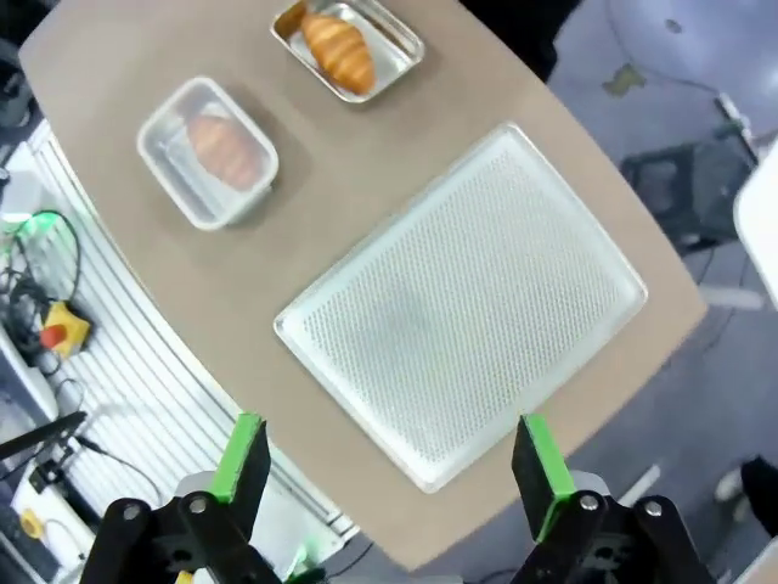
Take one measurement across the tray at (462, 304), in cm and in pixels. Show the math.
True span ≈ 30.2 cm
Edge pixels: (391, 223), (543, 400)
Span in the image = sqrt((543 - 391)^2 + (400 - 223)^2) = 233 px
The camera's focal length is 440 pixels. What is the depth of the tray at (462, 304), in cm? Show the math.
Distance = focal length * true span / span in the image = 440 * 30.2 / 233 = 57.0 cm
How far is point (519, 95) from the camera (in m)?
0.533
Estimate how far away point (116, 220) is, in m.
0.548
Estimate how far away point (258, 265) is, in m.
0.548
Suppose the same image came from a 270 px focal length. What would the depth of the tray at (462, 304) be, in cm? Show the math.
Distance = focal length * true span / span in the image = 270 * 30.2 / 233 = 35.0 cm
